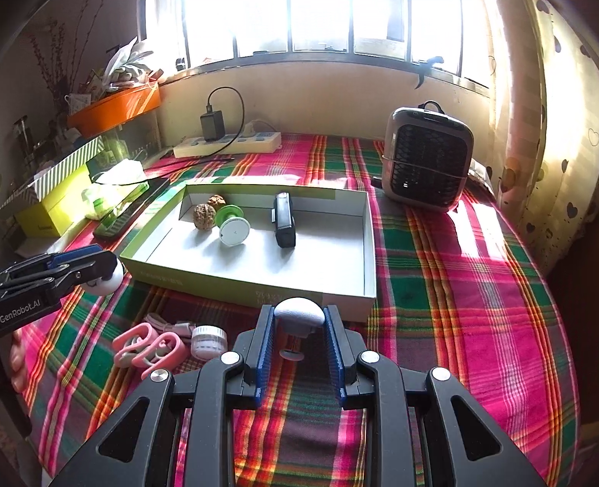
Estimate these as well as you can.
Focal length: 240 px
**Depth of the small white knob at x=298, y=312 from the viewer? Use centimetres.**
About 10.7 cm.

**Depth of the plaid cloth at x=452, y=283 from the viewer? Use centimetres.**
About 20.4 cm.

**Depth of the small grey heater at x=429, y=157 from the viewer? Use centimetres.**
About 24.6 cm.

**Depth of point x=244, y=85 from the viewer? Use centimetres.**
About 48.1 cm.

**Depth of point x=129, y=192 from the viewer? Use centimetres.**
About 34.9 cm.

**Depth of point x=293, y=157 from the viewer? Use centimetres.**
About 43.8 cm.

